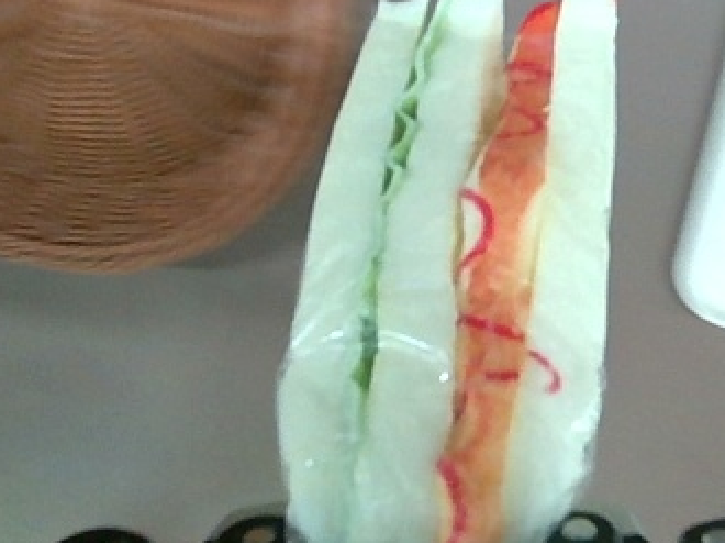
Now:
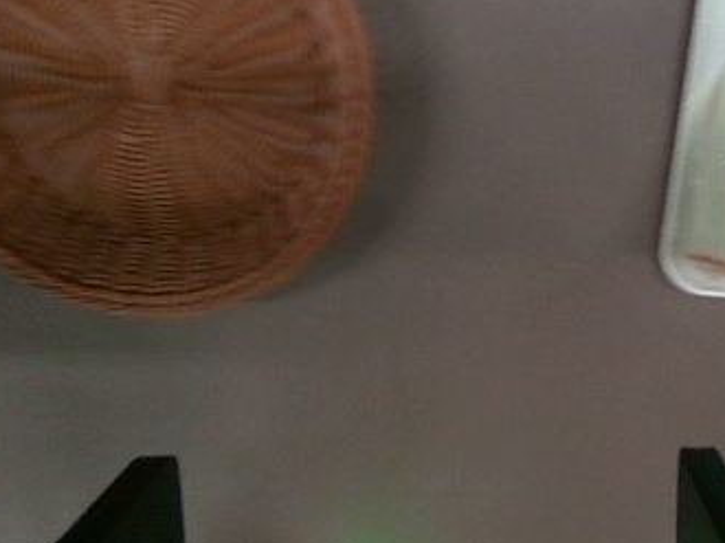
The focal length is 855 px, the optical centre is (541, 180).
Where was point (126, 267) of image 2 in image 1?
[31, 208]
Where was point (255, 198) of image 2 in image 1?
[195, 145]
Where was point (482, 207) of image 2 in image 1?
hidden
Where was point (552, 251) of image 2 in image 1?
hidden
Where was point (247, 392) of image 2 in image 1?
[169, 376]
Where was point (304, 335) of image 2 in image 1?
[241, 317]
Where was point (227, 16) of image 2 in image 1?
out of view
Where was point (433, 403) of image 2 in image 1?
hidden
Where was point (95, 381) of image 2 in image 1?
out of view
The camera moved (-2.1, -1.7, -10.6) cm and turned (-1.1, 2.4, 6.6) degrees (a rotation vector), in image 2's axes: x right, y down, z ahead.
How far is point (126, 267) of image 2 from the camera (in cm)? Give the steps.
Same point in image 1: (31, 208)
Lens distortion: small
Corrected for the turn = (31, 208) rotated by (1.1, -2.4, -6.6) degrees = (-12, 254)
Parallax in x = -12 - 126 = -138 px
Pixels from centre = -12 - 541 = -553 px
Depth = (focal length * move right - pixels from centre * move ahead) / parallax = (855 * (-2.1) - (-553) * (-10.6)) / (-138) = (-1795.5 - 5861.8) / (-138) = -7657.3 / (-138) = 55.5 cm
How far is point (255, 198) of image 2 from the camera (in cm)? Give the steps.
Same point in image 1: (195, 145)
Lens distortion: small
Corrected for the turn = (195, 145) rotated by (1.1, -2.4, -6.6) degrees = (150, 171)
Parallax in x = 150 - 255 = -105 px
Pixels from centre = 150 - 541 = -391 px
Depth = (focal length * move right - pixels from centre * move ahead) / parallax = (855 * (-2.1) - (-391) * (-10.6)) / (-105) = (-1795.5 - 4144.6) / (-105) = -5940.1 / (-105) = 56.6 cm
